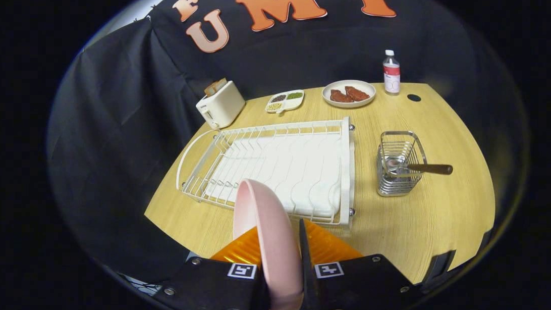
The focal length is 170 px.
proximity winner the point at (x=397, y=55) vs the plate near (x=267, y=249) = The plate near (x=267, y=249)
depth diff the point at (x=363, y=194) - the point at (x=407, y=233) = 9.3 centimeters
Distance (the point at (x=407, y=233), the plate near (x=267, y=249)) = 25.9 centimeters
Euclidean distance the point at (x=157, y=230) to the point at (x=378, y=173) = 110.7 centimeters
estimated depth of the point at (x=157, y=230) = 69.3 centimeters
the point at (x=378, y=173) distance from viewpoint = 25.7 centimeters
the point at (x=381, y=162) depth = 23.0 centimeters
viewer distance to the point at (x=364, y=125) = 38.7 centimeters
